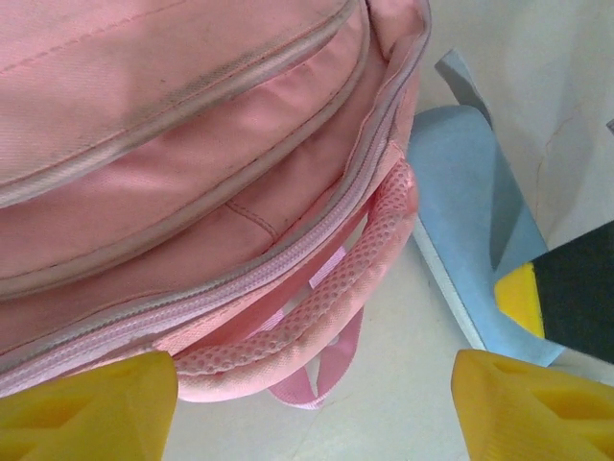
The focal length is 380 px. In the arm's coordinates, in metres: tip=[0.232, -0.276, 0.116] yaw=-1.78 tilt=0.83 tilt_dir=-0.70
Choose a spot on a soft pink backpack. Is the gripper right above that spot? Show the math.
Soft pink backpack: at (199, 149)
Where the gripper would land: (266, 361)
Gap right in the picture ≈ -0.025 m
Gap up in the picture ≈ 0.071 m
Picture right, in the arm's axes = (cos(yaw), sin(yaw)) = (cos(-1.78), sin(-1.78)) = (-0.208, -0.978)
Picture up, in the arm's axes = (-sin(yaw), cos(yaw)) = (0.978, -0.208)
Move = gap right × picture right + gap up × picture up = -0.025 × (-0.208, -0.978) + 0.071 × (0.978, -0.208) = (0.075, 0.010) m
New position = tip + move = (0.232, -0.276) + (0.075, 0.010) = (0.307, -0.266) m
Distance to move = √(0.075² + 0.010²) = 0.076 m
Lined up (within 0.02 m)? 0.076 ≥ 0.02, so no
